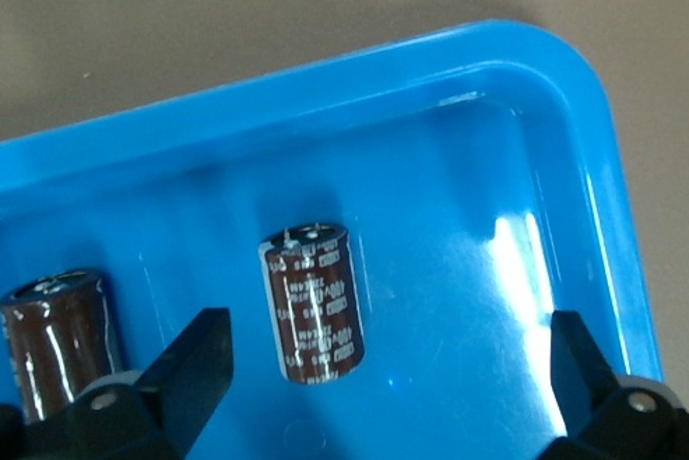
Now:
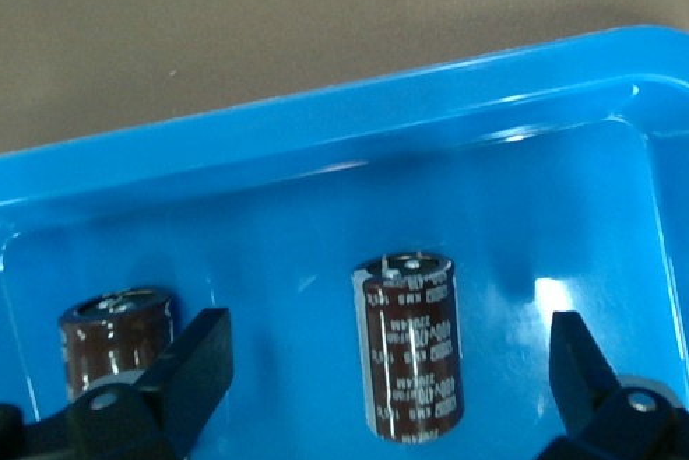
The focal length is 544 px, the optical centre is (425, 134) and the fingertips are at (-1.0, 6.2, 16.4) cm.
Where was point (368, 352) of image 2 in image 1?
[274, 311]
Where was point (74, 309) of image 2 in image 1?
[12, 293]
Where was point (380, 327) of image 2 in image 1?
[284, 289]
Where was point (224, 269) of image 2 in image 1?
[149, 247]
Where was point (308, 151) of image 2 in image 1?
[219, 140]
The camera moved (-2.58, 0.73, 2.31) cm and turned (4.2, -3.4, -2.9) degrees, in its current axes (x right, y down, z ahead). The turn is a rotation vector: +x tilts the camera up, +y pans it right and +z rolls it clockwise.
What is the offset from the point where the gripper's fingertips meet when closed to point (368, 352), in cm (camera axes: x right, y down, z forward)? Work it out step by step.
In image 1: (274, 311)
Lens distortion: small
With the camera's turn undone = (274, 311) rotated by (-4.2, 3.4, 2.9) degrees = (295, 346)
Disparity in x = 295 - 368 = -73 px
Pixels from centre = 295 - 425 = -130 px
Depth = (focal length * move right - pixels from centre * move ahead) / disparity = (544 * (-2.58) - (-130) * 2.31) / (-73) = (-1403.52 - (-300.3)) / (-73) = -1103.22 / (-73) = 15.1 cm
Right of the camera = (x - centre x) * depth / focal length = (368 - 425) * 15.1 / 544 = -1.6 cm
Down from the camera = (y - centre y) * depth / focal length = (352 - 134) * 15.1 / 544 = 6.1 cm
Offset = (right, down, depth) - fingertips = (-1.6, 6.1, 15.1) - (-1.0, 6.2, 16.4) = (-0.6, -0.1, -1.3) cm
Would closing now pinch that exact spot? yes
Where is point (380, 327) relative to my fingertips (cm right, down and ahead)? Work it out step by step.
In image 1: (284, 289)
Lens distortion: small
With the camera's turn undone = (284, 289) rotated by (-4.2, 3.4, 2.9) degrees = (306, 324)
Disparity in x = 306 - 380 = -74 px
Pixels from centre = 306 - 425 = -119 px
Depth = (focal length * move right - pixels from centre * move ahead) / disparity = (544 * (-2.58) - (-119) * 2.31) / (-74) = (-1403.52 - (-274.89)) / (-74) = -1128.63 / (-74) = 15.3 cm
Right of the camera = (x - centre x) * depth / focal length = (380 - 425) * 15.3 / 544 = -1.3 cm
Down from the camera = (y - centre y) * depth / focal length = (327 - 134) * 15.3 / 544 = 5.4 cm
Offset = (right, down, depth) - fingertips = (-1.3, 5.4, 15.3) - (-1.0, 6.2, 16.4) = (-0.3, -0.8, -1.1) cm
Would closing now pinch that exact spot? yes
